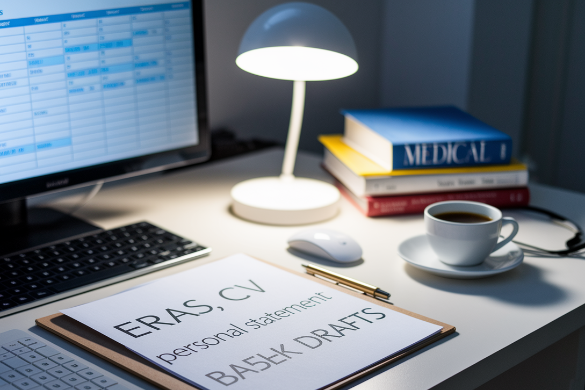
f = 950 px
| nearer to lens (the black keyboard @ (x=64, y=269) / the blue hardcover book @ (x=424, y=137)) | The black keyboard. |
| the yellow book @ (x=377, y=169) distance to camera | 1086 millimetres. |
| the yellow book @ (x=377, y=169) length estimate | 248 millimetres. |
